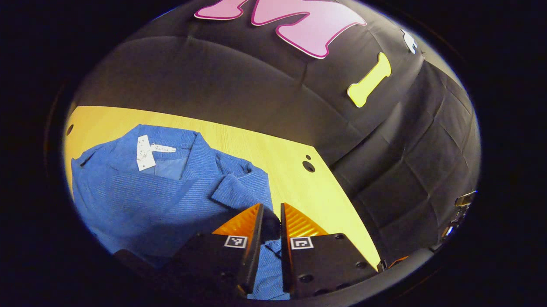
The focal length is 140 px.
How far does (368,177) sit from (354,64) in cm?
66.0

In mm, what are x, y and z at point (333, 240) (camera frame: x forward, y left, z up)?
(67, -39, -63)

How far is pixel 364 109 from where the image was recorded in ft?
1.537

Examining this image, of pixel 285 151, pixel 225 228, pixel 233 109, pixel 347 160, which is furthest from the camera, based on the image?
pixel 347 160

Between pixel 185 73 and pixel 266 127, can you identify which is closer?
pixel 185 73

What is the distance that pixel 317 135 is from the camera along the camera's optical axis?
52.6 centimetres

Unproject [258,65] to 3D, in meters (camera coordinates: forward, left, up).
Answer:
(0.258, 0.035, 0.231)

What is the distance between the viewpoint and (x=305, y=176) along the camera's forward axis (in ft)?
1.231

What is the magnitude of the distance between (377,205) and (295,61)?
86.5cm

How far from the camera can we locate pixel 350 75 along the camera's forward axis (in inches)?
12.55

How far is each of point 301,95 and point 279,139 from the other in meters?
0.184

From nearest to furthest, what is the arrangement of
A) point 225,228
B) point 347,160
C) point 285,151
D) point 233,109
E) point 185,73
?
point 225,228 < point 185,73 < point 233,109 < point 285,151 < point 347,160

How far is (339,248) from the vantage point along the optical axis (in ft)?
0.186

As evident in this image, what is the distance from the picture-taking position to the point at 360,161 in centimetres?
69.4

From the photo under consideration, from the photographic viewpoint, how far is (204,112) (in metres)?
0.321

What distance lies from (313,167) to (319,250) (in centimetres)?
38.2

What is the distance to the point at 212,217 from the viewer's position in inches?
6.01

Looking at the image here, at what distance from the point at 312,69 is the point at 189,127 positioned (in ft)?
1.145

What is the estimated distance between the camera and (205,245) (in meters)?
0.059

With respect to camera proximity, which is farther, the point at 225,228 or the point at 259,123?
the point at 259,123

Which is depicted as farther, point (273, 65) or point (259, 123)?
point (259, 123)

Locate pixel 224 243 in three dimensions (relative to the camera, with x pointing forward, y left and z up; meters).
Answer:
(0.066, 0.030, -0.063)

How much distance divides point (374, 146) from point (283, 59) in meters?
0.700
